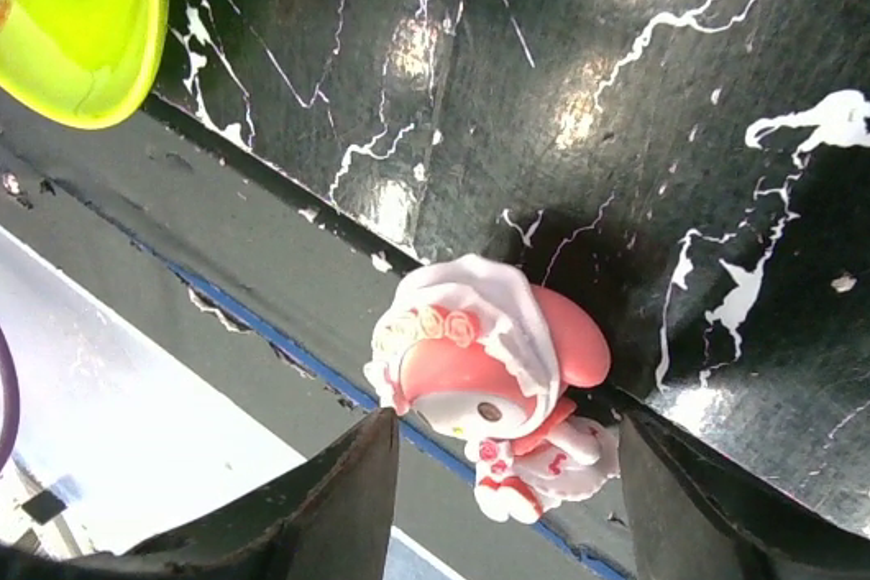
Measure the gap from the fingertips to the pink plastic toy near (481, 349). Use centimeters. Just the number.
2.6
